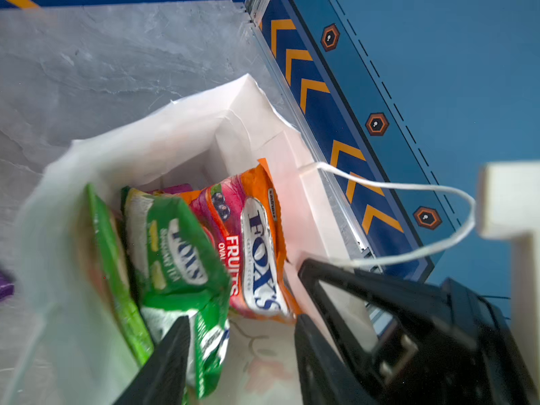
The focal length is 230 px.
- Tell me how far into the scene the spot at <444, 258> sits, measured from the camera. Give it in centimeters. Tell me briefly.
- 49 cm, roughly.
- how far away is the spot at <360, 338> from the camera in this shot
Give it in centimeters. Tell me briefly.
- About 15 cm.
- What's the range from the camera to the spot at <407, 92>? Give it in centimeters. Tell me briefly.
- The depth is 43 cm.
